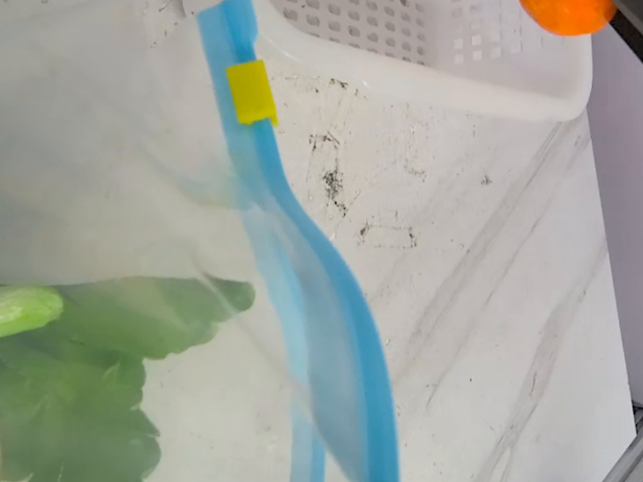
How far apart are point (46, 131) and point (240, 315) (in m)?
0.12

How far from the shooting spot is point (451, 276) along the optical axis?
425 mm

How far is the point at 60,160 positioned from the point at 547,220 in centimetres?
39.3

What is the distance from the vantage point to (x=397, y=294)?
391 millimetres

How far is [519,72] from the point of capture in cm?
37.7

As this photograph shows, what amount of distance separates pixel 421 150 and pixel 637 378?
17.98 inches

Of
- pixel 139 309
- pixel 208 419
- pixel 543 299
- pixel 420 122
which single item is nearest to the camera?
pixel 139 309

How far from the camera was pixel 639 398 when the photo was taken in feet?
2.22

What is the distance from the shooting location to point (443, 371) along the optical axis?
0.42m

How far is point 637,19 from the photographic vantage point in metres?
0.18

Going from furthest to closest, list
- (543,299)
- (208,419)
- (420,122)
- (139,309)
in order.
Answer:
1. (543,299)
2. (420,122)
3. (208,419)
4. (139,309)

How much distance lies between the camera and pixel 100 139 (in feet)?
0.91

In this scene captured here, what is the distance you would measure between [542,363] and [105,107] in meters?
0.39

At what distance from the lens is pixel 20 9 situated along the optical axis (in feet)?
0.85

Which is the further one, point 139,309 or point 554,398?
point 554,398

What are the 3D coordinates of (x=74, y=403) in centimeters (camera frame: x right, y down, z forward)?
(-9.8, 6.1, 26.8)

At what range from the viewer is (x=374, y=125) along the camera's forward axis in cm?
38.1

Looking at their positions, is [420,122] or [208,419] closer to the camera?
[208,419]

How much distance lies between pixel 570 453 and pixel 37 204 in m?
0.47

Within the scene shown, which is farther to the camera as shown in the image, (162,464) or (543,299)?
(543,299)

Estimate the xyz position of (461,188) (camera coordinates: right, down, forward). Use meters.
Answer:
(0.107, -0.038, 0.434)

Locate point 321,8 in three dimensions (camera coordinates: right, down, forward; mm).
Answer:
(2, -130, 349)

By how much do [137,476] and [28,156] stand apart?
0.14m
